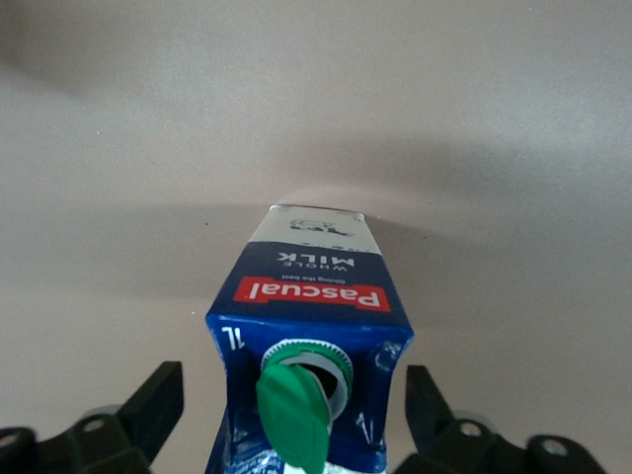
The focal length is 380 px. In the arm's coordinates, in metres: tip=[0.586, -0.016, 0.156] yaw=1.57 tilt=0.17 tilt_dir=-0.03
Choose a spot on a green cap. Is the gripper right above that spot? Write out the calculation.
Green cap: pixel (290, 400)
Where the gripper would land: (295, 385)
Gap right in the picture ≈ 0.003 m
Gap up in the picture ≈ 0.028 m, ignoring height (the point only appears below the landing spot because of the viewpoint)
Picture right, in the arm's axes = (cos(yaw), sin(yaw)) = (cos(1.57), sin(1.57)) = (0.001, 1.000)
Picture up, in the arm's axes = (-sin(yaw), cos(yaw)) = (-1.000, 0.001)
Move = gap right × picture right + gap up × picture up = 0.003 × (0.001, 1.000) + 0.028 × (-1.000, 0.001) = (-0.028, 0.003) m
New position = tip + move = (0.586, -0.016) + (-0.028, 0.003) = (0.558, -0.013) m
Distance to move = √((-0.028)² + 0.003²) = 0.028 m
Lined up (within 0.02 m)? 0.028 ≥ 0.02, so no
